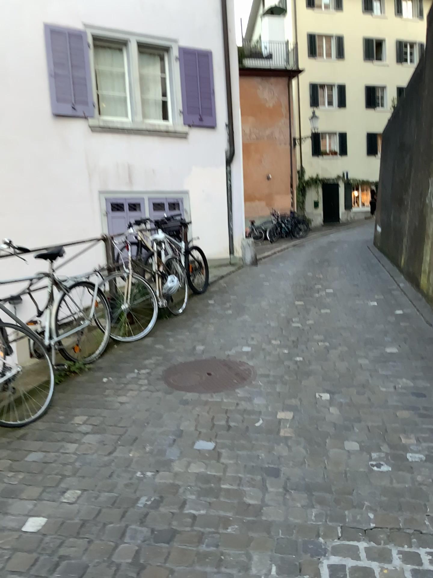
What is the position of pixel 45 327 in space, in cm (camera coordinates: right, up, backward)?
(-126, -33, -355)

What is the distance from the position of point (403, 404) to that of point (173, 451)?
57.9 inches

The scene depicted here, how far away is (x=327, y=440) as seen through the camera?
2611mm

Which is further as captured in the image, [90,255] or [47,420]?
[90,255]

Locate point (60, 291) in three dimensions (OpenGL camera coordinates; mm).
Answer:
(-1212, -67, -3760)

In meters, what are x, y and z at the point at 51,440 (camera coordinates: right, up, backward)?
(-0.93, -0.90, -2.73)

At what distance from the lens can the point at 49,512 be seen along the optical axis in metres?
2.11

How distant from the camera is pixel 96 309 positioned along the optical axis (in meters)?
4.22

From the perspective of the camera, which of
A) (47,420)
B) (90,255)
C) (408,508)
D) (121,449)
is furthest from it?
(90,255)

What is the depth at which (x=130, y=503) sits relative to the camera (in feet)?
7.02

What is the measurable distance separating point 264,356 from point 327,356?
0.51 meters

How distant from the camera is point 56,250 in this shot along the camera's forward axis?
374cm

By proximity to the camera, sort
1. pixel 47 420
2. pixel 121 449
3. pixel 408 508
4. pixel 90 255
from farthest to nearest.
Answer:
1. pixel 90 255
2. pixel 47 420
3. pixel 121 449
4. pixel 408 508

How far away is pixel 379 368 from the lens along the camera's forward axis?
142 inches

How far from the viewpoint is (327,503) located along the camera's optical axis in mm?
2088

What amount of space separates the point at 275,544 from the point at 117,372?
2.18 meters

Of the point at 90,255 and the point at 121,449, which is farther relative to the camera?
the point at 90,255

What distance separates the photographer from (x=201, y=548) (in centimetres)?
185

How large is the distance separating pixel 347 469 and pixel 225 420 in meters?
0.82

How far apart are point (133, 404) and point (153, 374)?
0.53 m

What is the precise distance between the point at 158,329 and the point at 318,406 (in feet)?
7.41

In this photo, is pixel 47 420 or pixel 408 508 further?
pixel 47 420

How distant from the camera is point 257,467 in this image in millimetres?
2375
